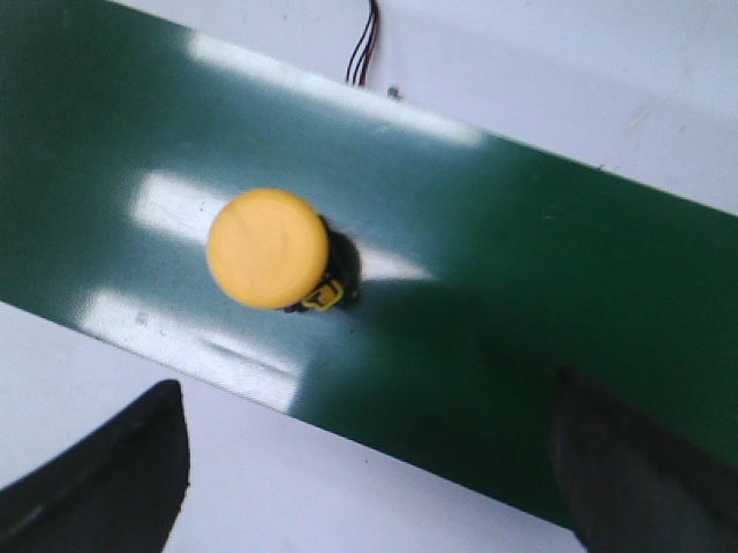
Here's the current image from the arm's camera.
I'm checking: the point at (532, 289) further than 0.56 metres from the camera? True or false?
false
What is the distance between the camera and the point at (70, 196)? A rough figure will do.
approx. 0.25 metres
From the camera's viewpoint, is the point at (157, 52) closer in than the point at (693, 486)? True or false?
false
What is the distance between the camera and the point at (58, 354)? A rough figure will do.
approx. 0.32 metres
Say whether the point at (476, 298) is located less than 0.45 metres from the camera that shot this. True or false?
true
